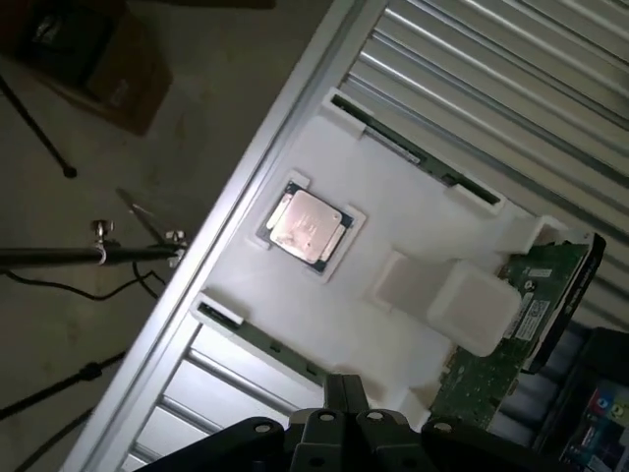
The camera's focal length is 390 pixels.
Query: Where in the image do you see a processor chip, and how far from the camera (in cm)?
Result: (306,227), 27 cm
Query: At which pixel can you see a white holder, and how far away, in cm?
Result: (393,207), 29 cm
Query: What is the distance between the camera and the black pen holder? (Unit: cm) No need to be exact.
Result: no black pen holder visible
